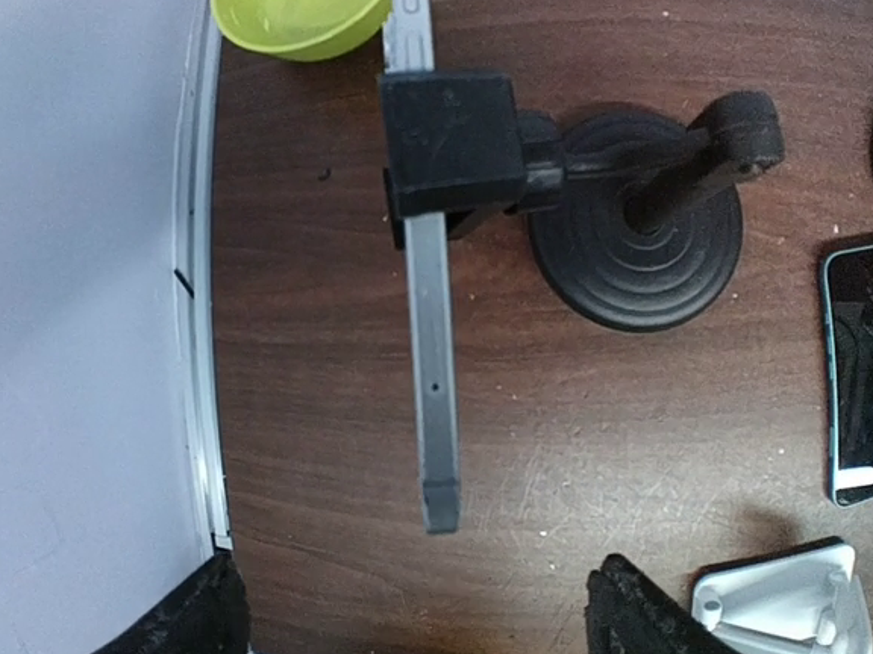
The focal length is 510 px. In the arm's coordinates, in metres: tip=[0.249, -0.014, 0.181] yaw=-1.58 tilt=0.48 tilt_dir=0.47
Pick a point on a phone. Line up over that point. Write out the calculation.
Phone: pixel (851, 285)
Going straight down, the gripper lands at: (494, 422)
Gap right in the image ≈ 0.201 m
Gap up in the image ≈ 0.073 m
Image right, in the arm's axes = (cos(yaw), sin(yaw)) = (cos(-1.58), sin(-1.58)) = (-0.009, -1.000)
Image up, in the arm's axes = (-sin(yaw), cos(yaw)) = (1.000, -0.009)
Move = gap right × image right + gap up × image up = 0.201 × (-0.009, -1.000) + 0.073 × (1.000, -0.009) = (0.071, -0.202) m
Goal = tip + move = (0.249, -0.014) + (0.071, -0.202) = (0.320, -0.216) m
Length of the move = √(0.071² + (-0.202)²) = 0.214 m
Lined up before the move (within 0.02 m)? 0.214 ≥ 0.02, so no
